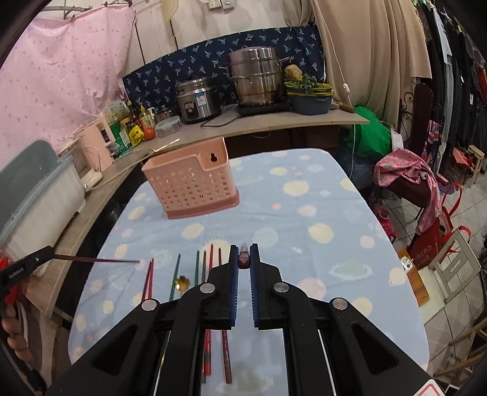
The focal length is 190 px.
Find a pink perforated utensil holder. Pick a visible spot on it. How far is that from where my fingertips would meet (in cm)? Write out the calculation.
Where the fingertips would meet: pixel (246, 256), depth ≈ 12.9 cm
Pink perforated utensil holder: pixel (191, 179), depth ≈ 37.5 cm
Ahead = object depth − fingertip depth = 37.5 − 12.9 = 24.6 cm
Right of the fingertips ≈ -10.9 cm
Down from the fingertips ≈ -8.8 cm
Distance = √(ahead² + right² + down²) = √(24.6² + (-10.9)² + (-8.8)²) = 28.3 cm
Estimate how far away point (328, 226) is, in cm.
32.9
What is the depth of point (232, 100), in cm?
120.4
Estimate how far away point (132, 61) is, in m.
0.942
